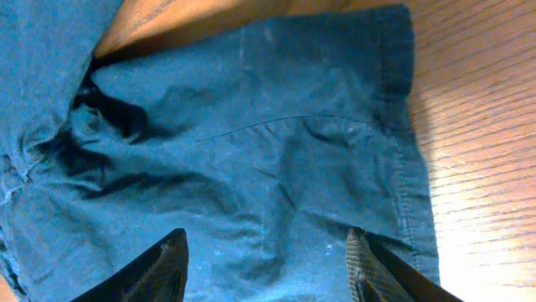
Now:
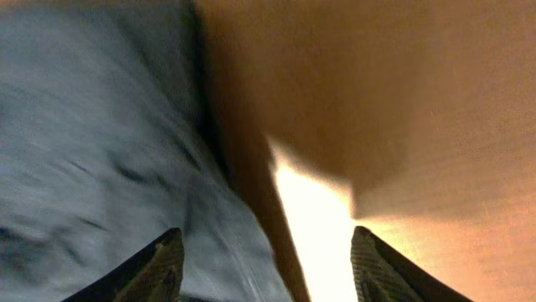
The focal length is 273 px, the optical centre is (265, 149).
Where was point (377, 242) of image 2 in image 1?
on the gripper
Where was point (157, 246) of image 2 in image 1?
on the gripper
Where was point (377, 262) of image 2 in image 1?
on the gripper
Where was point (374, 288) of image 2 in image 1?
on the gripper
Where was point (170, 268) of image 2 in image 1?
on the gripper
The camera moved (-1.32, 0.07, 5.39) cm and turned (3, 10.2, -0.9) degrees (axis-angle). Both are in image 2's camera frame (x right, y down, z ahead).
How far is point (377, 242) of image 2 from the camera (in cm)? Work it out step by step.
Same point in image 1: it moves with the camera, so can't triangulate
Depth ≈ 7.9 cm
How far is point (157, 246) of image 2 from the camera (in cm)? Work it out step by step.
Same point in image 1: it moves with the camera, so can't triangulate
Depth ≈ 7.7 cm
